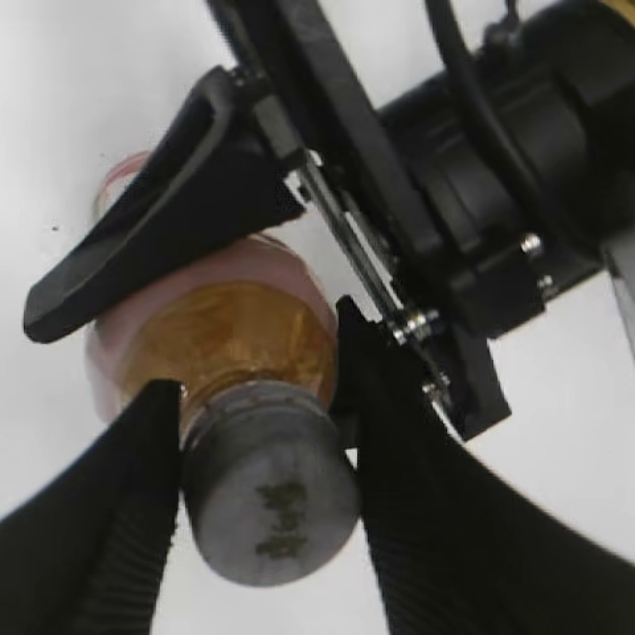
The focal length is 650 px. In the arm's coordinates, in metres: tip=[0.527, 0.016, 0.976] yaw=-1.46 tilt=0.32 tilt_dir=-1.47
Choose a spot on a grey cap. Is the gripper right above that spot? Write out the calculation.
Grey cap: at (271, 509)
Going straight down, the gripper lands at: (272, 429)
Gap right in the image ≈ -0.007 m
Gap up in the image ≈ 0.001 m
Image right, in the arm's axes = (cos(yaw), sin(yaw)) = (cos(-1.46), sin(-1.46)) = (0.111, -0.994)
Image up, in the arm's axes = (-sin(yaw), cos(yaw)) = (0.994, 0.111)
Move = gap right × image right + gap up × image up = -0.007 × (0.111, -0.994) + 0.001 × (0.994, 0.111) = (0.000, 0.007) m
New position = tip + move = (0.527, 0.016) + (0.000, 0.007) = (0.527, 0.023) m
Distance to move = √(0.000² + 0.007²) = 0.007 m
Lined up (within 0.02 m)? 0.007 < 0.02, so yes
